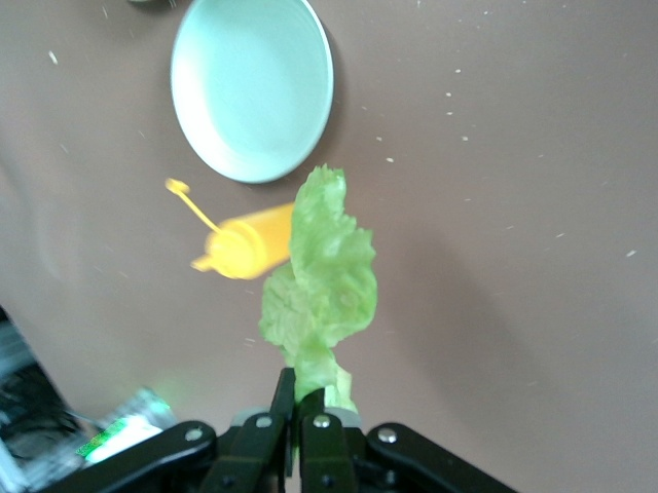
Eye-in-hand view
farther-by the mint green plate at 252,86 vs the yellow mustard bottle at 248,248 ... 13.0 cm.
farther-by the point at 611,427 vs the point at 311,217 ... 20.6 cm.
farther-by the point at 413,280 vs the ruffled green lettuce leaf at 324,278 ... 25.3 cm.
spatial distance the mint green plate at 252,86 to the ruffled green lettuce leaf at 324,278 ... 34.1 cm.
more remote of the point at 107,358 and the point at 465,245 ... The point at 107,358.
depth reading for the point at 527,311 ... 36.5 cm.
